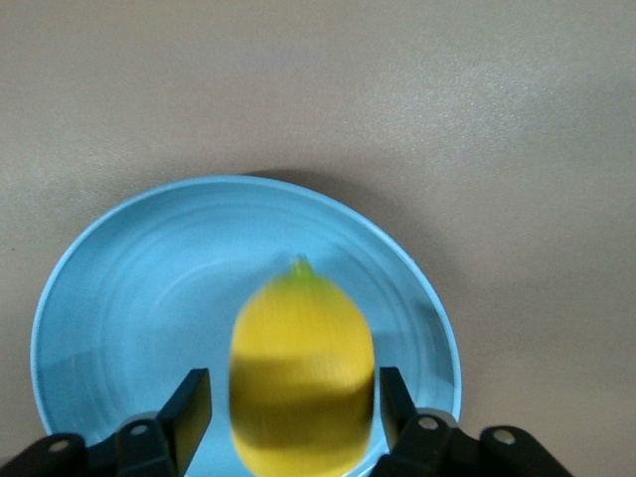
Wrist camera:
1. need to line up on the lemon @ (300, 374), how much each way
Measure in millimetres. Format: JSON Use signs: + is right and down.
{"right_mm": 4, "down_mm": -15}
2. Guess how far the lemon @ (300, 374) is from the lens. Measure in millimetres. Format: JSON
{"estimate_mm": 137}
